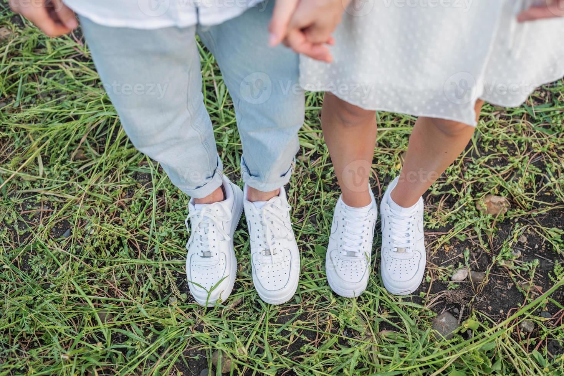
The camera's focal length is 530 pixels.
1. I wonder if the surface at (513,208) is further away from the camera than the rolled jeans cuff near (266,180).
yes
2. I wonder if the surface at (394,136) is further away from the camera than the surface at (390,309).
yes
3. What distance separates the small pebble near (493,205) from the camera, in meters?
1.28 m
